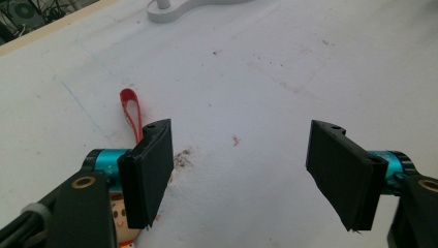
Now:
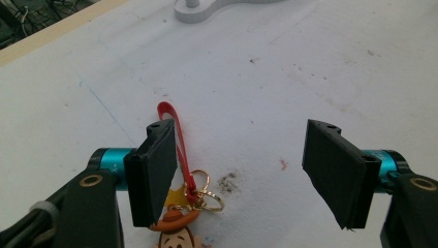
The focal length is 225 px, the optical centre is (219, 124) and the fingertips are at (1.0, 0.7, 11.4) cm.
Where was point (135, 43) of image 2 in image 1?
[109, 42]
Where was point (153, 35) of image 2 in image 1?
[126, 34]
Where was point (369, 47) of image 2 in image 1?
[324, 37]
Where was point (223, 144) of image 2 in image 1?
[181, 125]
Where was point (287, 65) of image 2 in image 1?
[247, 55]
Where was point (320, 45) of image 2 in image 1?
[279, 38]
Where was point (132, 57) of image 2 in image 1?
[105, 53]
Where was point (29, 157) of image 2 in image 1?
out of view
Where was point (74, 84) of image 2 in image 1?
[48, 78]
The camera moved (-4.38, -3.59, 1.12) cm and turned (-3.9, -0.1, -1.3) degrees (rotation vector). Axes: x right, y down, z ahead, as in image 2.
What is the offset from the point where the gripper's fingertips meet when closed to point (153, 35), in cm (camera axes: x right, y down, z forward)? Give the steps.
Match in image 1: (126, 34)
Lens distortion: small
Without the rotation = (126, 34) rotated by (3.9, 0.1, 1.3) degrees = (126, 14)
Shift in x = 126 − 153 = -27 px
Pixels from centre = 126 − 219 = -93 px
Depth = (focal length × move right − pixels from centre × move ahead) / shift = (225 × (-4.38) − (-93) × 1.12) / (-27) = (-985.5 − (-104.16)) / (-27) = -881.34 / (-27) = 32.6 cm
Right of the camera = (x − centre x) × depth / focal length = (153 − 219) × 32.6 / 225 = -9.6 cm
Down from the camera = (y − centre y) × depth / focal length = (35 − 124) × 32.6 / 225 = -12.9 cm
Offset = (right, down, depth) − fingertips = (-9.6, -12.9, 32.6) − (1.0, 0.7, 11.4) = (-10.6, -13.6, 21.2) cm
Would closing now pinch that exact spot? no
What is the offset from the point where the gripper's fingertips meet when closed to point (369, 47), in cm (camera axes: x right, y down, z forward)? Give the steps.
Match in image 1: (324, 37)
Lens distortion: small
Without the rotation = (324, 37) rotated by (3.9, 0.1, 1.3) degrees = (330, 21)
Shift in x = 330 − 369 = -39 px
Pixels from centre = 330 − 219 = 111 px
Depth = (focal length × move right − pixels from centre × move ahead) / shift = (225 × (-4.38) − 111 × 1.12) / (-39) = (-985.5 − 124.32) / (-39) = -1109.82 / (-39) = 28.5 cm
Right of the camera ≈ 19.2 cm
Down from the camera ≈ -9.9 cm
Offset = (right, down, depth) − fingertips = (19.2, -9.9, 28.5) − (1.0, 0.7, 11.4) = (18.2, -10.6, 17.1) cm
Would closing now pinch that exact spot? no
